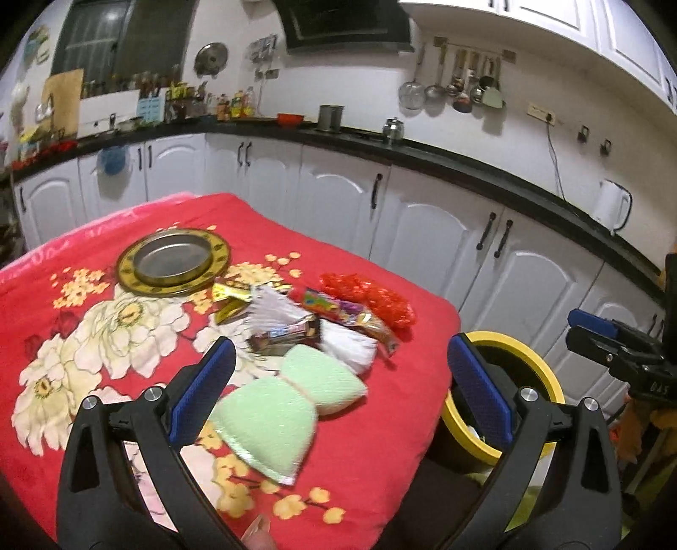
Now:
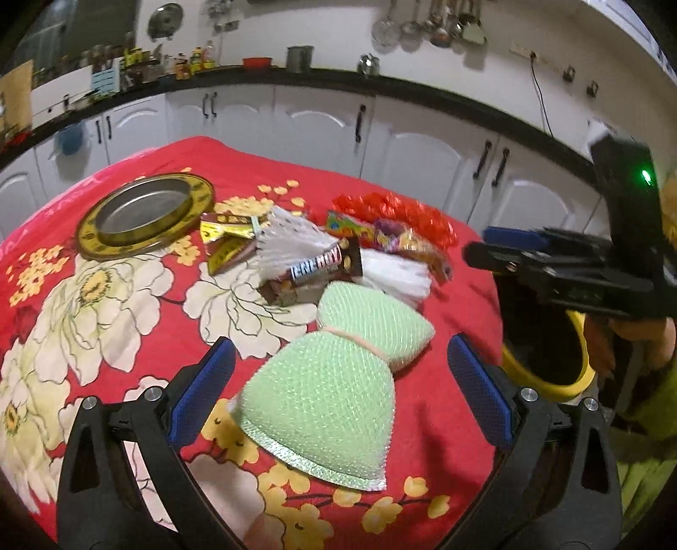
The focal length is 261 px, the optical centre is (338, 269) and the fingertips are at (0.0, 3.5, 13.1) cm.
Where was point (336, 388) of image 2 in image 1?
[278, 414]
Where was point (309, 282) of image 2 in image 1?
[282, 342]
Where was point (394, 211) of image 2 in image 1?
[363, 292]
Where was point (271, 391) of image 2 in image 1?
[237, 407]
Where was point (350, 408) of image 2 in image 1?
[284, 429]
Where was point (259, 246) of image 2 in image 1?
[251, 311]
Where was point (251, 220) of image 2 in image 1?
[251, 288]
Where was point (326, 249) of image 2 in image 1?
[297, 320]
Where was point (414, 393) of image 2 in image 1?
[336, 432]
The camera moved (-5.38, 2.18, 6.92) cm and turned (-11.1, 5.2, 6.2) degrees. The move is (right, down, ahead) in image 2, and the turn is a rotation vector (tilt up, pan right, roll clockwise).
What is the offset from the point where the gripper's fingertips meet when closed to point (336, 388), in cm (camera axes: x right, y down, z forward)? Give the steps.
In image 1: (278, 414)
Lens distortion: too large to triangulate
Depth by eye ≈ 11.9 cm
Right of the camera ≈ -0.1 cm
Down from the camera ≈ 5.8 cm
From the fingertips = (right, down, depth) - fingertips = (-0.1, 5.8, 11.9) - (0.0, 3.5, 13.1) = (-0.1, 2.3, -1.2) cm
Is that point where the fingertips would close? no
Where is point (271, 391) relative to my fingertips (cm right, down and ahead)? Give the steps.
In image 1: (237, 407)
Lens distortion: too large to triangulate
Depth by eye ≈ 11.5 cm
Right of the camera ≈ -3.3 cm
Down from the camera ≈ 6.0 cm
From the fingertips = (right, down, depth) - fingertips = (-3.3, 6.0, 11.5) - (0.0, 3.5, 13.1) = (-3.3, 2.5, -1.6) cm
Is that point where the fingertips would close? no
